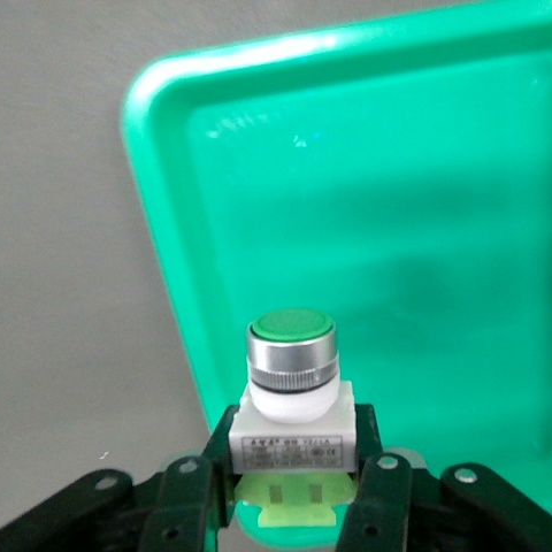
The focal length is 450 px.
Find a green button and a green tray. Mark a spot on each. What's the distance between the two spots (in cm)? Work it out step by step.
Green button: at (291, 324), depth ≈ 14.4 cm
Green tray: at (415, 177), depth ≈ 26.9 cm
Offset in the image plane ≈ 10.0 cm
Depth offset = 26.9 − 14.4 = 12.5 cm
Distance = √(offset in the image plane² + depth offset²) = √(10.0² + 12.5²) = 16.0 cm
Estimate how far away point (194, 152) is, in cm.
26.2
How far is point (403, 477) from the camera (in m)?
0.112
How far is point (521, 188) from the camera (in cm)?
27.1
